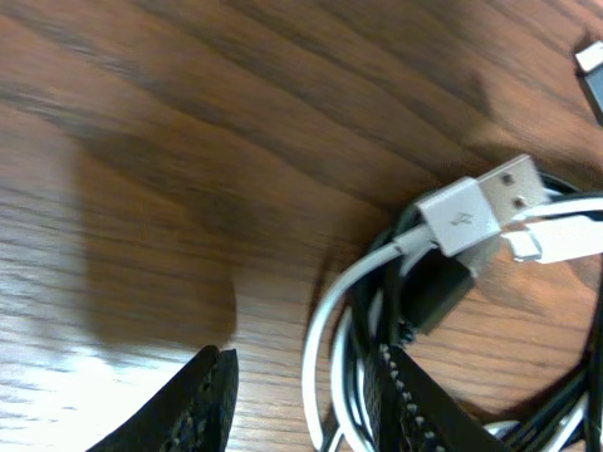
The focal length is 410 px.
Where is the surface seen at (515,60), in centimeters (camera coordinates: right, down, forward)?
(5.9, -4.5, 11.1)

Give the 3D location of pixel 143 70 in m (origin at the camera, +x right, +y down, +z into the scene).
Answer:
(-0.033, -0.032, 0.085)

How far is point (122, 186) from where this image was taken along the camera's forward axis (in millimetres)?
89

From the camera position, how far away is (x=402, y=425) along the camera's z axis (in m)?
0.06

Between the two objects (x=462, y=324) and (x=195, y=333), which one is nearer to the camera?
(x=195, y=333)

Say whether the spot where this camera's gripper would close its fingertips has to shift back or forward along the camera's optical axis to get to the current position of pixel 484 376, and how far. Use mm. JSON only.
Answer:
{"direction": "forward", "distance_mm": 40}

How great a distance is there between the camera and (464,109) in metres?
0.11

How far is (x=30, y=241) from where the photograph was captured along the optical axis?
86mm

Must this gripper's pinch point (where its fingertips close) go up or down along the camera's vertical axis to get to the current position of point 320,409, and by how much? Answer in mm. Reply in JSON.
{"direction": "down", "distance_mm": 20}

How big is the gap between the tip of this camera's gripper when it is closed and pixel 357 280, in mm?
28

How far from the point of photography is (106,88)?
0.08 metres

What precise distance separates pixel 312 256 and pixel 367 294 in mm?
18

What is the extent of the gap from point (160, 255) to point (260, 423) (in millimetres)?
56

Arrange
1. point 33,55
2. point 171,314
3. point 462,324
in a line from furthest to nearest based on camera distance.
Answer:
point 462,324 > point 171,314 > point 33,55

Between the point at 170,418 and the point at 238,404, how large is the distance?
0.046 ft

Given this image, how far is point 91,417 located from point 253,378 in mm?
40

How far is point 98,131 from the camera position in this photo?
85 mm

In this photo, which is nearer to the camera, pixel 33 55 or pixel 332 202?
pixel 33 55

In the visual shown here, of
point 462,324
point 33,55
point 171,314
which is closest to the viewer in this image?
point 33,55

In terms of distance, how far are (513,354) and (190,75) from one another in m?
0.13

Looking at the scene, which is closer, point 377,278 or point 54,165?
point 54,165

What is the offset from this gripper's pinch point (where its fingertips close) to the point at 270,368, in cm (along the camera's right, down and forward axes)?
(-0.8, 0.5, 1.5)

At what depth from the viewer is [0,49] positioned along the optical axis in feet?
0.25

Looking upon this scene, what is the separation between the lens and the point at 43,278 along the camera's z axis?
89 millimetres

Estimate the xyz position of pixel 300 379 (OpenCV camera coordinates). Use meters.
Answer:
(0.000, 0.043, 0.114)

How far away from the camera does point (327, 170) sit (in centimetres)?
10.2

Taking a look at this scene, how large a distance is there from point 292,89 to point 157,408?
0.07 metres
